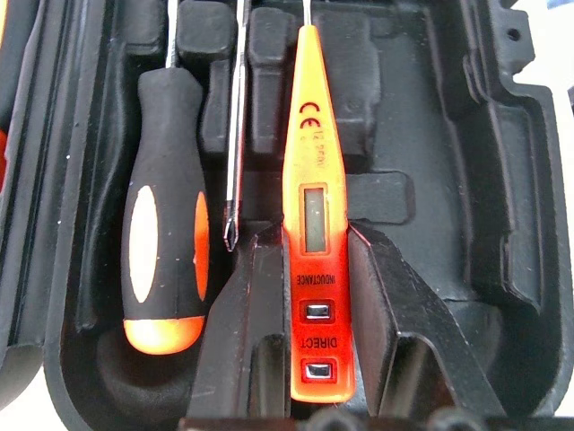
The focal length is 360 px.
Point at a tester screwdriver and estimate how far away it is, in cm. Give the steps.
Position in the image: (312, 206)
Opposite edges: (283, 203), (346, 200)
Size in pixels = sqrt((346 - 283)^2 + (203 - 200)^2) = 63 px
True size: about 1.6 cm
Depth = focal length * true size / size in pixels = 360 * 1.6 / 63 = 9.1 cm
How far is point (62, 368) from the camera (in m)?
0.08
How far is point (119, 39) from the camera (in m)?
0.11
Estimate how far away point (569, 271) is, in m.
0.10
